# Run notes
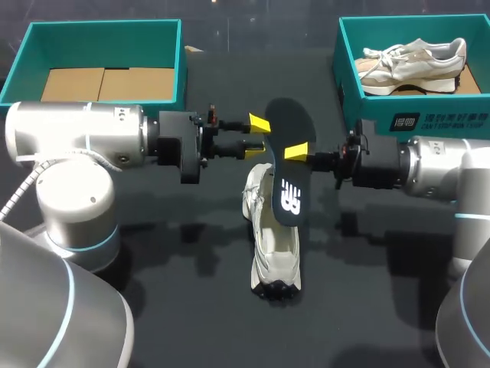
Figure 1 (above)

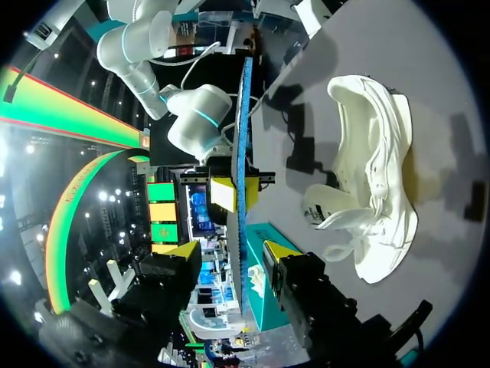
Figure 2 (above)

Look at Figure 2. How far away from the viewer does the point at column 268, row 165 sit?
The camera is 712 mm from the point at column 268, row 165.

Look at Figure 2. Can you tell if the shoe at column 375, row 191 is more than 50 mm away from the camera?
yes

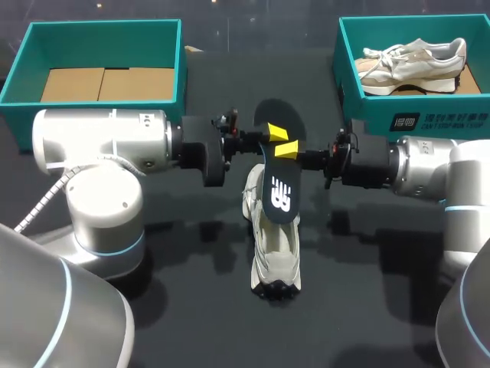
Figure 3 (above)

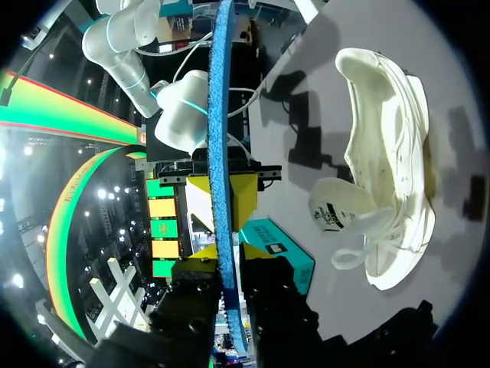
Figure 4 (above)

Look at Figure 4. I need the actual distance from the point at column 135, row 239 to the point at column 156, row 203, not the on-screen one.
1969 mm or so.

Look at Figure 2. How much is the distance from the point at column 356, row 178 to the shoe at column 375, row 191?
Around 71 mm, point to point.

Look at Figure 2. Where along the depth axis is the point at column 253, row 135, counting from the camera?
Its depth is about 911 mm.

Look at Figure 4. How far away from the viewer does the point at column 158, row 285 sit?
Somewhere near 5984 mm.

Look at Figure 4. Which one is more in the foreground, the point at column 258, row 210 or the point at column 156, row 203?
Looks like the point at column 258, row 210.

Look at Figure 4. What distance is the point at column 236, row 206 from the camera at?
The camera is 86 mm from the point at column 236, row 206.

